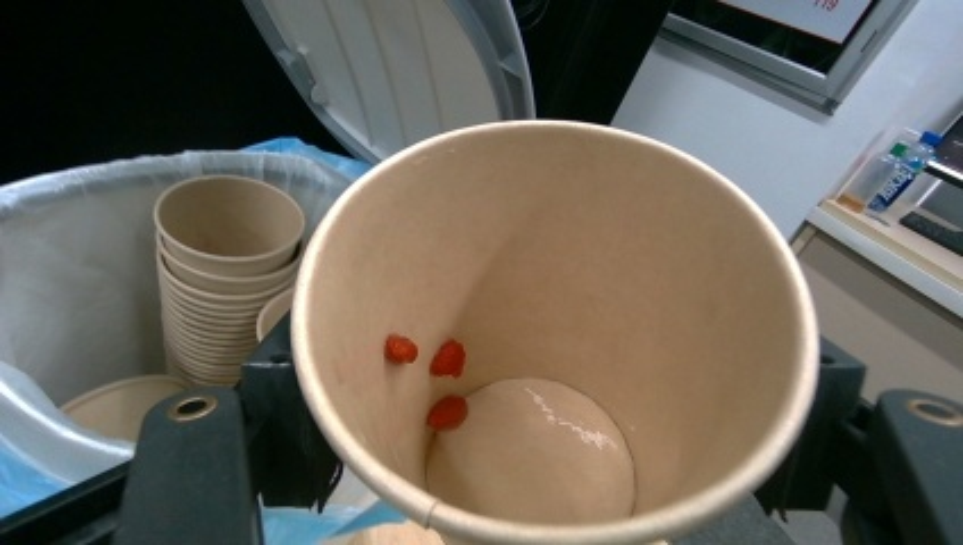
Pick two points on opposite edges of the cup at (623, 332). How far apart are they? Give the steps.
Actual size ≈ 7.0 cm
Opposite edges: (294, 332), (816, 332)
Size in the image = 816 - 294 = 522 px
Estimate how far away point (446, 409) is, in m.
0.143
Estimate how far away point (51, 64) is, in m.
0.601
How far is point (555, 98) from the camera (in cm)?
132.0
